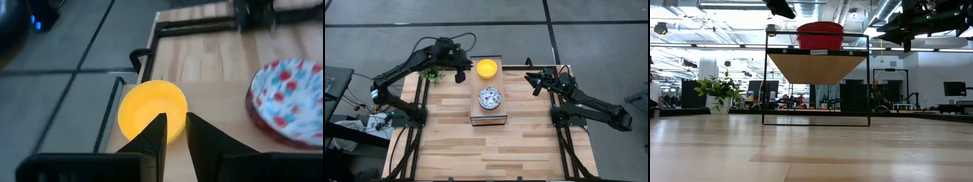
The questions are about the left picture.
The range from the camera to the yellow bowl @ x=151, y=109 is 0.32 meters.
The depth of the point at x=109, y=31 is 2.29 meters.
Weighing the point at x=200, y=24 against the point at x=144, y=38 for camera distance, the nearer is the point at x=200, y=24.
Seen from the camera, the point at x=85, y=57 lies at a depth of 2.11 meters.
Between the point at x=123, y=119 and the point at x=27, y=83, the one that comes first in depth is the point at x=123, y=119.
From where the picture was taken, the point at x=143, y=26 is about 2.14 meters away.
